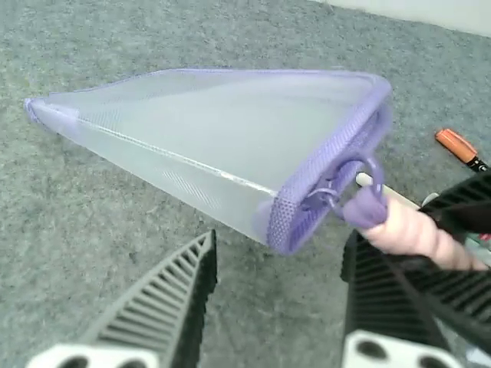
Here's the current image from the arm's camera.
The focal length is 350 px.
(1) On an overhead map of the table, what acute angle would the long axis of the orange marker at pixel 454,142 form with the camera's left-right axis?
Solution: 45°
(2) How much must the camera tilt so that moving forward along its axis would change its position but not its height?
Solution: 60°
